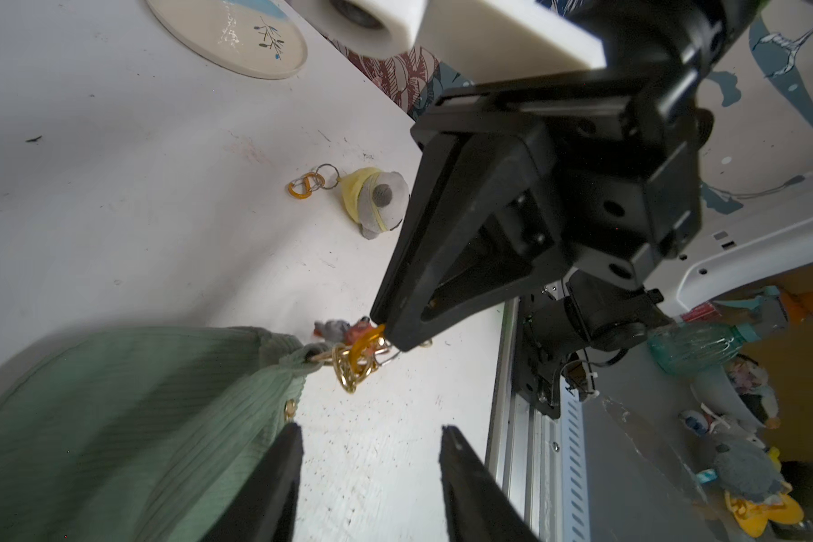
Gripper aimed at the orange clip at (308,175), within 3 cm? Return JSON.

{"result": false}

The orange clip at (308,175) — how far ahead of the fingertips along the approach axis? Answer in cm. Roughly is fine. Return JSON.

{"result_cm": 30}

